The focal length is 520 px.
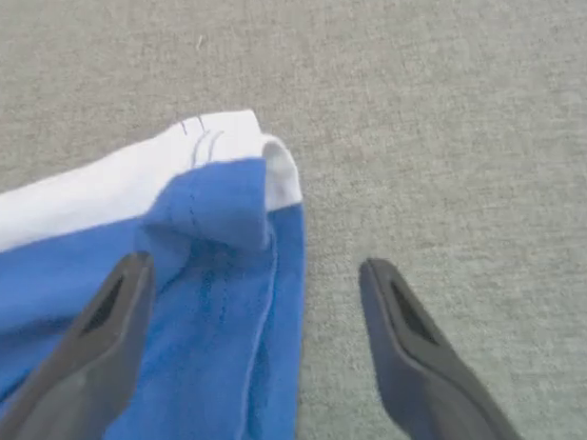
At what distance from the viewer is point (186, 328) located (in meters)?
0.125

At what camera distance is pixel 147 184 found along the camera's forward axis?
138 mm

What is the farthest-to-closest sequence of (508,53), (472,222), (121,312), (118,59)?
(118,59)
(508,53)
(472,222)
(121,312)

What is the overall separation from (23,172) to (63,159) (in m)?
0.015

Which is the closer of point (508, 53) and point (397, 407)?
point (397, 407)

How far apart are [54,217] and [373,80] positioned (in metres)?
0.105

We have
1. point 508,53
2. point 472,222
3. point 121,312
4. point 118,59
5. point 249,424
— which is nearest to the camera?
point 121,312

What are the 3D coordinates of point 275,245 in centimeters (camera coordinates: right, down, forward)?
(-0.4, 0.7, 13.3)

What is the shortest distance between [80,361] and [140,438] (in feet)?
0.154

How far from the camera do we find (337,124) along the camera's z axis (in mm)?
161

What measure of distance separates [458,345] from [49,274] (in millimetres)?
100

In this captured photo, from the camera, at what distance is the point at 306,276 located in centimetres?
13.7

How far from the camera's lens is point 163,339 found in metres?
0.124

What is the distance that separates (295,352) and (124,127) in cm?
10.0

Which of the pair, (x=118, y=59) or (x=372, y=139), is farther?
(x=118, y=59)

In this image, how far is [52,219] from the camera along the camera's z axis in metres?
0.135

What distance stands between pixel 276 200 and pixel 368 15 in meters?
0.088

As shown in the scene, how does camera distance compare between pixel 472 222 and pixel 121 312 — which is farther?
pixel 472 222

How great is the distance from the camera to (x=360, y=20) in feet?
0.608

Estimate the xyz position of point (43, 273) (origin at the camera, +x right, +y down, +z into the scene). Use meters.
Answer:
(-0.063, 0.014, 0.127)

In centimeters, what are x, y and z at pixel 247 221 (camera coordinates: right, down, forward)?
(-1.0, 0.0, 11.9)

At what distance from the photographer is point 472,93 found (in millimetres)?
161

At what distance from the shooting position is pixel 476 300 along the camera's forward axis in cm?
12.8
